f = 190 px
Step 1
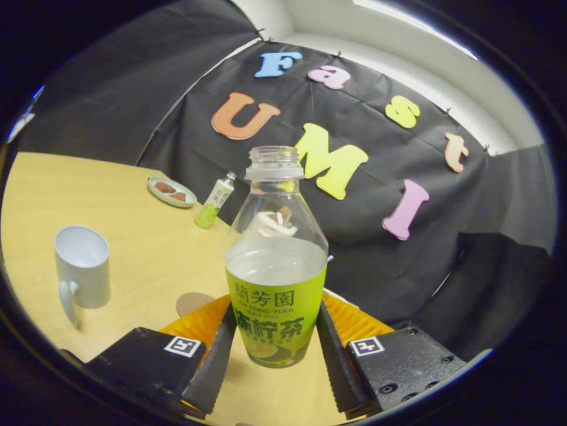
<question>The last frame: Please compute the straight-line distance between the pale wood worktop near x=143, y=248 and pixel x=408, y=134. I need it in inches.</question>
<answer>Around 46.4 inches, point to point.</answer>
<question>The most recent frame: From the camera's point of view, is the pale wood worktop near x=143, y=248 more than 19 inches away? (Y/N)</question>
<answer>N</answer>
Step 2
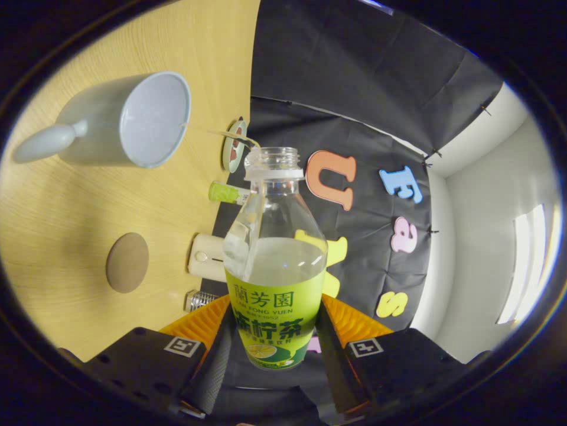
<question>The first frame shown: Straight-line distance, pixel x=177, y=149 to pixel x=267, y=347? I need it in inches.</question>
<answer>They're about 41.0 inches apart.</answer>
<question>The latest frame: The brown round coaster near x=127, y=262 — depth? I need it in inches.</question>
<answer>7.6 inches.</answer>
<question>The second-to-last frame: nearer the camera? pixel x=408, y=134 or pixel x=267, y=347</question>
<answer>That's pixel x=267, y=347.</answer>
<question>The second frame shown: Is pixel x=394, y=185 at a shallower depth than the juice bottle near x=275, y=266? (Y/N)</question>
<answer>N</answer>
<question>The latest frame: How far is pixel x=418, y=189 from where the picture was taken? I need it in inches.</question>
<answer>About 42.3 inches.</answer>
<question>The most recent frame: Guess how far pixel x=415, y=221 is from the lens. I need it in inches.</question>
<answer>Maybe 40.0 inches.</answer>
